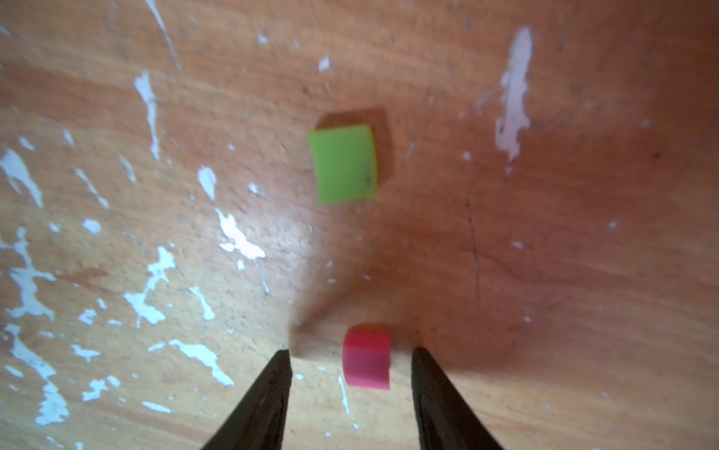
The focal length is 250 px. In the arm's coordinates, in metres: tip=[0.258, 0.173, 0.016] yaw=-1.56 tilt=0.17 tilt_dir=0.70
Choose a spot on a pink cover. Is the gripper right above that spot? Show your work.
Pink cover: pixel (366, 360)
Spot straight below the gripper: (353, 363)
Gap right in the picture ≈ 0.005 m
Gap up in the picture ≈ 0.006 m
Picture right, in the arm's axes = (cos(yaw), sin(yaw)) = (cos(-1.56), sin(-1.56)) = (0.011, -1.000)
Picture up, in the arm's axes = (-sin(yaw), cos(yaw)) = (1.000, 0.011)
Move = gap right × picture right + gap up × picture up = 0.005 × (0.011, -1.000) + 0.006 × (1.000, 0.011) = (0.006, -0.005) m
Target = tip + move = (0.258, 0.173) + (0.006, -0.005) = (0.264, 0.168) m
Length of the move = √(0.006² + (-0.005)²) = 0.008 m
Lined up (within 0.02 m)? 0.008 < 0.02, so yes
